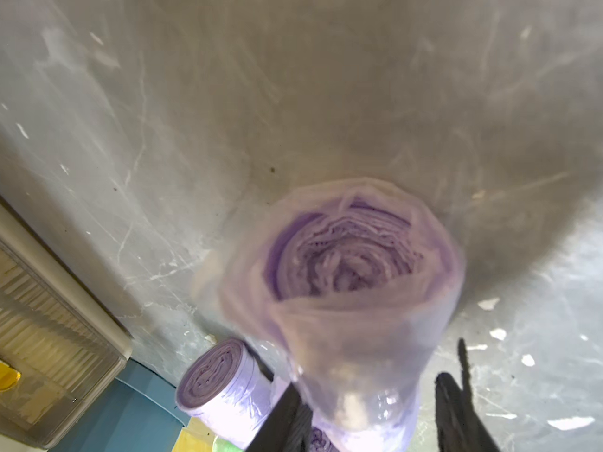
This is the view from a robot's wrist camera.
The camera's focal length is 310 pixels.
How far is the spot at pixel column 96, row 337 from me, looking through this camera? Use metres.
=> about 0.287 metres
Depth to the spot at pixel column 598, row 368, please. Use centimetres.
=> about 7.4 centimetres
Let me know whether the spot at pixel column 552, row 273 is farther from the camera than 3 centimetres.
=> yep
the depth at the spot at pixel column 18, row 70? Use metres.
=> about 0.120 metres
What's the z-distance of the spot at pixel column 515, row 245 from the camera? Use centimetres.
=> about 6.4 centimetres
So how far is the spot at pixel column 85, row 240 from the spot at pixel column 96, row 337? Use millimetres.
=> about 116 millimetres
